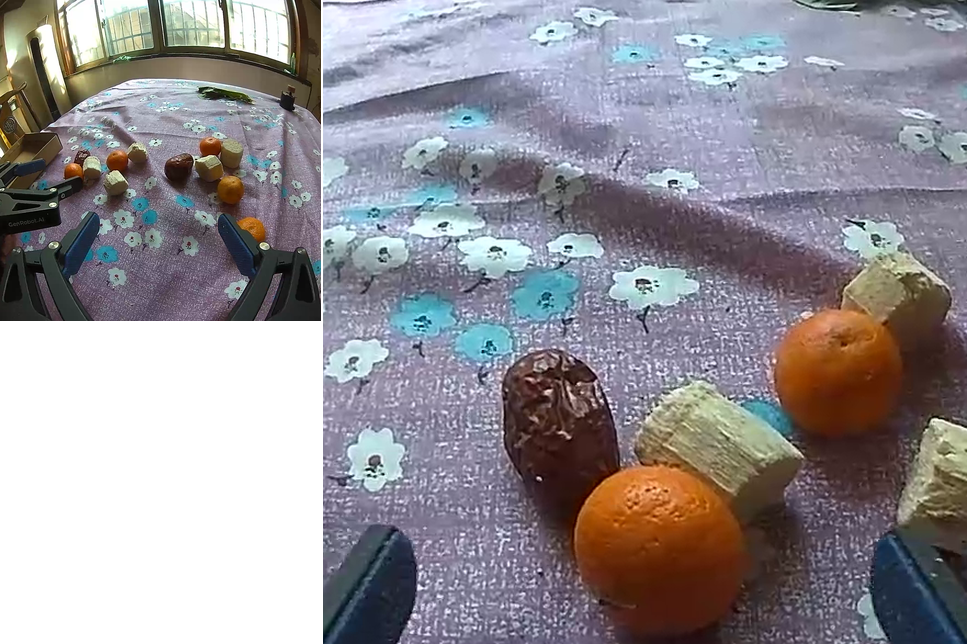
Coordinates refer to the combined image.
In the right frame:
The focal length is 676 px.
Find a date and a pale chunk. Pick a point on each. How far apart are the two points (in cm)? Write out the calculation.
Date: pixel (559, 429), depth: about 15.5 cm
Pale chunk: pixel (721, 450), depth: about 14.6 cm
Gap across the image: about 3.7 cm
Depth gap = 15.5 - 14.6 = 0.9 cm
Total distance = sqrt(gap across the image^2 + depth gap^2) = sqrt(3.7^2 + 0.9^2) = 3.8 cm
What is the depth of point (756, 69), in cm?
33.5
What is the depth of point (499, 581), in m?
0.15
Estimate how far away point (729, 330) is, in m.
0.20
